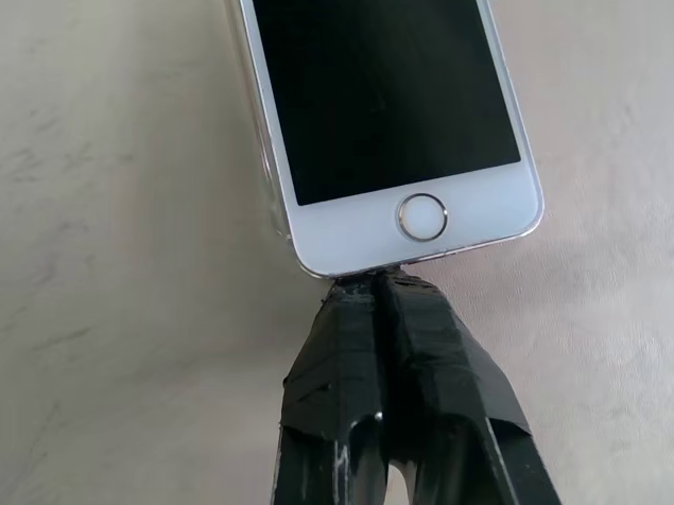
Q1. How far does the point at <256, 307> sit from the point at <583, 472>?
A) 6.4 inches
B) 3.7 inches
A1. B

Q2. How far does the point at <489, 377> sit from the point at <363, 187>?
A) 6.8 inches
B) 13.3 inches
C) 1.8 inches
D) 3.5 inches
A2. C

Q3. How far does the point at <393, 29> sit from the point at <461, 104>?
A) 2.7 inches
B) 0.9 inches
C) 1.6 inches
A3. B

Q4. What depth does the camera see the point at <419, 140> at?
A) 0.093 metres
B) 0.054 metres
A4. A

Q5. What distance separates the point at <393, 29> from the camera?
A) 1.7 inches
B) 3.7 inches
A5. B

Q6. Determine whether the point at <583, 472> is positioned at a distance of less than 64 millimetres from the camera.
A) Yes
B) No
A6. B

